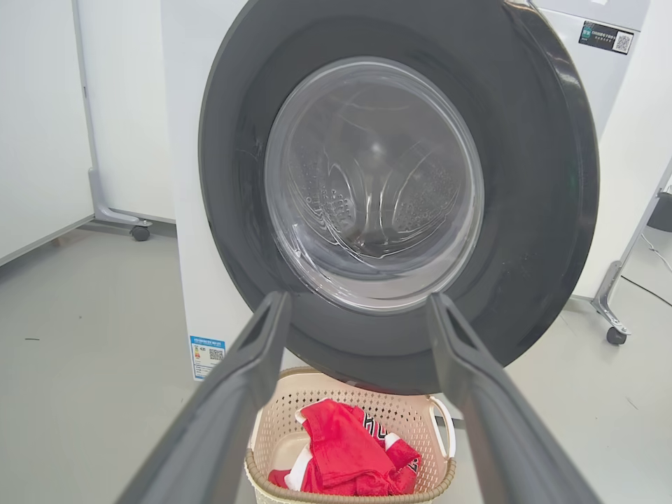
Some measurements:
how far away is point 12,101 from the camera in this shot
33.5 inches
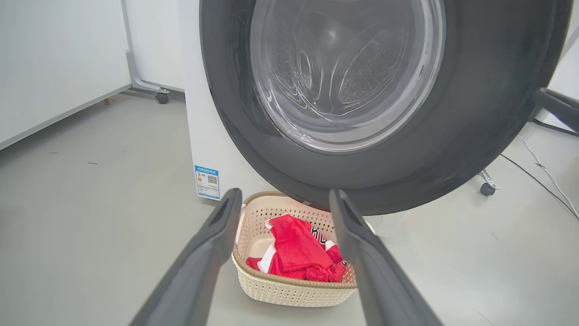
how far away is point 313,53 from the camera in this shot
14.6 inches
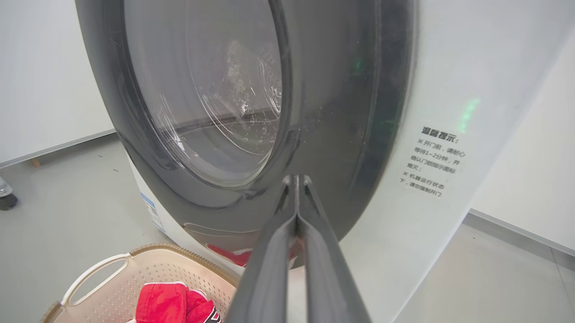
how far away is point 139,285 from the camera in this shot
14.3 inches
